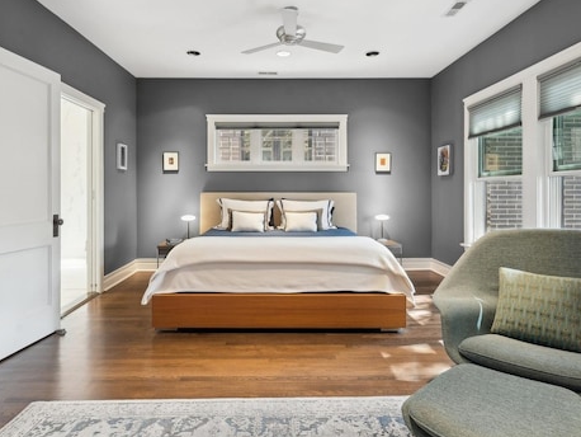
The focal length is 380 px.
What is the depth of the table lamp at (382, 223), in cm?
514.3
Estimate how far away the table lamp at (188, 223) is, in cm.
501.8
